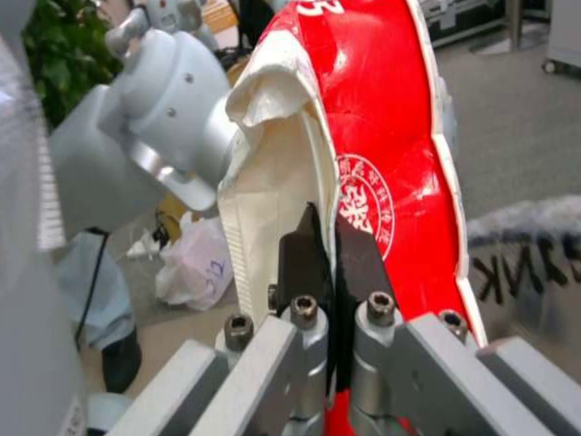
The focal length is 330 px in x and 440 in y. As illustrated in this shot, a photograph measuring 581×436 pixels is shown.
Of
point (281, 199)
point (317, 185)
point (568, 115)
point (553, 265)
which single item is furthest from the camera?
point (568, 115)

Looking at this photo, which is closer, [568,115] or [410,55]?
[410,55]

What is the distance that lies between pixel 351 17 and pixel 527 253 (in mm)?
177

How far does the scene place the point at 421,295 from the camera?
5.84 inches

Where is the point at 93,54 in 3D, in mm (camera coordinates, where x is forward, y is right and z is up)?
(2738, -1660, 1032)

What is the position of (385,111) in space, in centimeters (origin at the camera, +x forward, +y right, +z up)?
(15.6, 4.5, 3.9)

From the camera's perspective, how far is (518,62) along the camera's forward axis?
183.1cm

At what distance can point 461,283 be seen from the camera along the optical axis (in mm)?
153

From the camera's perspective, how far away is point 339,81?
0.16m

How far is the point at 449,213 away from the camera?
157mm

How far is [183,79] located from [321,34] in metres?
0.15

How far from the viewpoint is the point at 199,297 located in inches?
46.01

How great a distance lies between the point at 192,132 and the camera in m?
0.27

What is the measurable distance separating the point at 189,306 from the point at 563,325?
1.16 meters

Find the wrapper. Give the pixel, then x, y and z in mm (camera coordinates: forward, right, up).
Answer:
[378, 121], at (156, 42, 35)

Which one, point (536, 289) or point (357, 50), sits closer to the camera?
point (357, 50)

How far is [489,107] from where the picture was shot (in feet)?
5.09

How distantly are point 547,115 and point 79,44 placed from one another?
312.8cm
